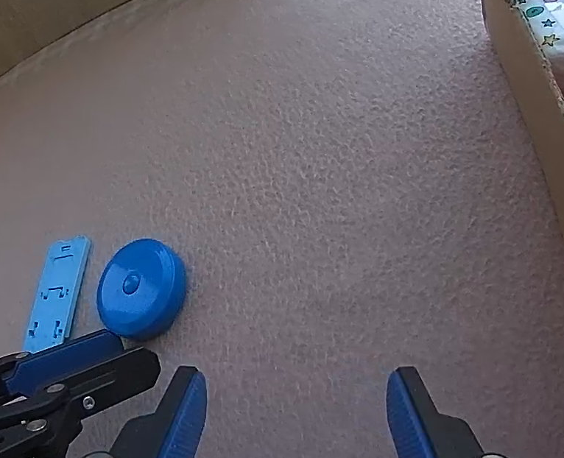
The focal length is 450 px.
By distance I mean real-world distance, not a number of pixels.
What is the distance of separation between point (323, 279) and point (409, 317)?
0.039 m

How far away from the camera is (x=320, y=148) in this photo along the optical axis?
216 mm

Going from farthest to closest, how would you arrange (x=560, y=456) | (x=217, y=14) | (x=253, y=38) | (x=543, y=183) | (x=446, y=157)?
(x=217, y=14) → (x=253, y=38) → (x=446, y=157) → (x=543, y=183) → (x=560, y=456)

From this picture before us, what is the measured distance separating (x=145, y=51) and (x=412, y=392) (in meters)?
0.328

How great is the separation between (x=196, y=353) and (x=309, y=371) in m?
0.054

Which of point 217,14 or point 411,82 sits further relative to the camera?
point 217,14

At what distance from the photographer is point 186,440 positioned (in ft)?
0.299

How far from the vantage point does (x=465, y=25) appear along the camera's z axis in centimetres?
21.8

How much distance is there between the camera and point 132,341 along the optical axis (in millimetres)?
209

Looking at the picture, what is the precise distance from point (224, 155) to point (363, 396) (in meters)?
0.144

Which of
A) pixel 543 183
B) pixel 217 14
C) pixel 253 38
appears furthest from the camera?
pixel 217 14

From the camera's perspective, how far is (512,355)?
14.2cm

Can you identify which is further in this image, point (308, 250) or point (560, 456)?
point (308, 250)

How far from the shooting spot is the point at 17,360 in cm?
17.5

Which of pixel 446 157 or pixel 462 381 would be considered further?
pixel 446 157

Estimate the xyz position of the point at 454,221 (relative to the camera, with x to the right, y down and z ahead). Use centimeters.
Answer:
(6.9, -0.4, 17.4)

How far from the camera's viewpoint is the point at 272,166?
22.3cm

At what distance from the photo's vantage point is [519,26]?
12.9 cm

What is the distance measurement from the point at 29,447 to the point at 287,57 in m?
0.237

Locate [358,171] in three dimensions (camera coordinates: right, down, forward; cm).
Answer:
(3.4, -2.6, 20.2)

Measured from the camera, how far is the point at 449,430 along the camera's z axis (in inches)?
3.28

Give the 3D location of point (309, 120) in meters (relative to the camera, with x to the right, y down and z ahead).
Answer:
(0.014, -0.056, 0.228)

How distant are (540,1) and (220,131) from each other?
178 mm
